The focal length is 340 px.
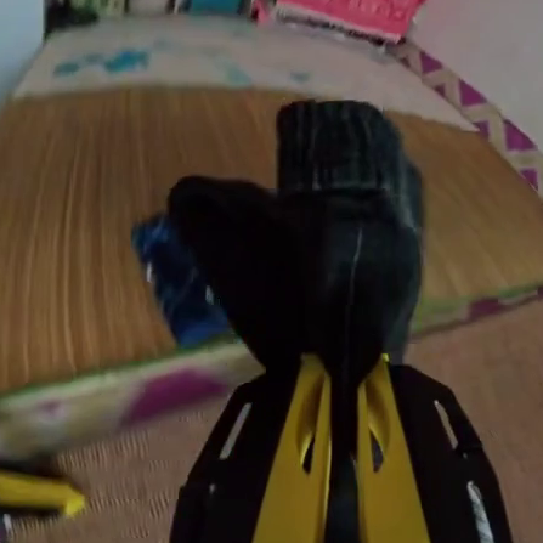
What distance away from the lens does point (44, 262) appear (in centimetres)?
69.0

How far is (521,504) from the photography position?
51.9cm

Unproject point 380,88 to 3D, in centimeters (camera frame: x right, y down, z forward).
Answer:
(53.9, -104.0, 176.4)

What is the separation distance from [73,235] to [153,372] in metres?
0.39

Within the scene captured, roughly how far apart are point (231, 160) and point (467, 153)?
3.917 ft

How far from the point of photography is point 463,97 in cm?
192.7

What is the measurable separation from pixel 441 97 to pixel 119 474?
2513 mm

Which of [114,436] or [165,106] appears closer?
[114,436]

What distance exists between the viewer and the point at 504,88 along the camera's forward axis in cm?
166.9

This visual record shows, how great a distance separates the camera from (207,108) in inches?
47.38

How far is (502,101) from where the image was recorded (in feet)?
5.58

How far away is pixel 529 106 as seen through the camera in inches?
61.31

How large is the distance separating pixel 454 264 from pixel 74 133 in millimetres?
1239

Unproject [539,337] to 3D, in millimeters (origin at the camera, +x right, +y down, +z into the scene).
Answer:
(839, 169, 861)

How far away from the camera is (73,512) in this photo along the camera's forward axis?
0.42m

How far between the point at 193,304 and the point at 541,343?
3.312 ft

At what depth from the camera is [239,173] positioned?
98.6 cm

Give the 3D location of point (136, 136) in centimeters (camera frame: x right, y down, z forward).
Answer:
(-41.9, -42.0, 102.8)

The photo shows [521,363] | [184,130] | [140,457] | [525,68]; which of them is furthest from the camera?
[525,68]

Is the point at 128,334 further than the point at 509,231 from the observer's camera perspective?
No

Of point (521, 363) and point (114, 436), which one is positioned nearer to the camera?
point (114, 436)

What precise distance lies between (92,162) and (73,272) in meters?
0.39

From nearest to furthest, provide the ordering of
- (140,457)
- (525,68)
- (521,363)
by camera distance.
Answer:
(140,457) < (521,363) < (525,68)
